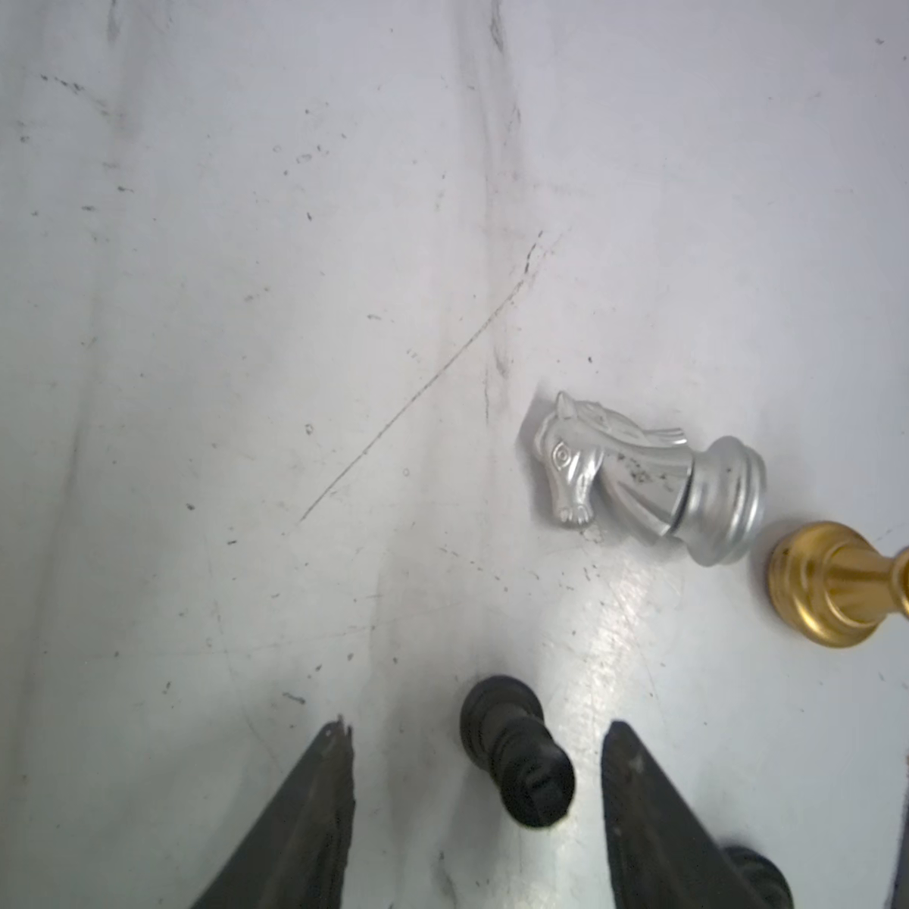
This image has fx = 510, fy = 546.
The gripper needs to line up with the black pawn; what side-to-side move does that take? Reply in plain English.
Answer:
Lining my fingers up with the black pawn takes a sideways move of 1.0 centimetres right.
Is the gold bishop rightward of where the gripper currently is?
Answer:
Yes.
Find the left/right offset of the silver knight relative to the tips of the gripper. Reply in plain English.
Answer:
To be in line with the silver knight, the fingertips should slide 4.2 centimetres right.
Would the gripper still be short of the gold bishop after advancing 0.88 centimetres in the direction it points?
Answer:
Yes.
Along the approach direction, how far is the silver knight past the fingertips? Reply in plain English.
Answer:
Counting only the direction the gripper points, the silver knight is ahead of the jaw tips by 3.5 centimetres.
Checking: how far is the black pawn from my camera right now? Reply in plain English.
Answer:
The distance between the lens and the black pawn is 9.1 centimetres.
